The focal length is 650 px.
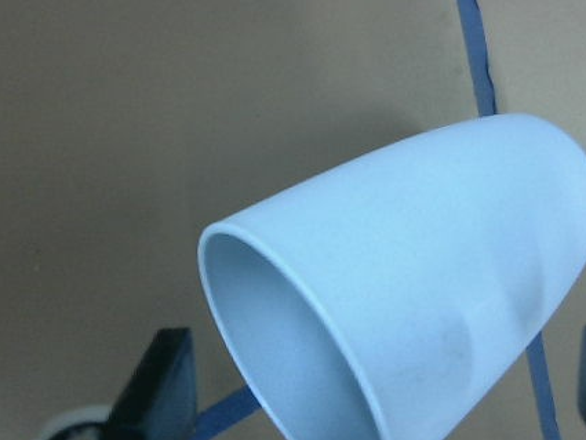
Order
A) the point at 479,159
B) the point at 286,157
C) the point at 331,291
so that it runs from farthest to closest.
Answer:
1. the point at 286,157
2. the point at 479,159
3. the point at 331,291

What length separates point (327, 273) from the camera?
13.6cm

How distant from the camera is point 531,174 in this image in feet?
0.56

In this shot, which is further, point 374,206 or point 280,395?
point 280,395

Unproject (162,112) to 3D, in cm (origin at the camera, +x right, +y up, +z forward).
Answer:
(-3.7, 3.0, 18.2)

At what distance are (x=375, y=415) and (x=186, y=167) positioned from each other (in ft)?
0.30

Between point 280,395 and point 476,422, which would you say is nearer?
point 280,395

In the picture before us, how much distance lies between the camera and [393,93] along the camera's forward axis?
0.708 ft

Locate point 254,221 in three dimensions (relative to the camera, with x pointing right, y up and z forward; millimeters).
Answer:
(-9, 0, 148)

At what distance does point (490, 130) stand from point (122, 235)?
0.355 ft

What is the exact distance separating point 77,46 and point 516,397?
21.8cm

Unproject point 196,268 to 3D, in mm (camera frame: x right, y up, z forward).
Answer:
(-29, -14, 196)

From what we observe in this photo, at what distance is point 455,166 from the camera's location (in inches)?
6.47

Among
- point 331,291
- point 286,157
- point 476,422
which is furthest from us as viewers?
point 476,422

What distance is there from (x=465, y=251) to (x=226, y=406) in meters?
0.10

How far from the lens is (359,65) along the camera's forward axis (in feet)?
0.68

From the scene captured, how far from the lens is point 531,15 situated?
23.8 centimetres

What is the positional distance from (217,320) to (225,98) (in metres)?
0.06

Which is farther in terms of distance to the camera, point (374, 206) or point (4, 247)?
point (4, 247)

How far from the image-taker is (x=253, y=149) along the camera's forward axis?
0.20m

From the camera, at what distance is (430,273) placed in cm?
14.3

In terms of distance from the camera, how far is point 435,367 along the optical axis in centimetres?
14.0

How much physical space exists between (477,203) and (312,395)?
7.3 centimetres
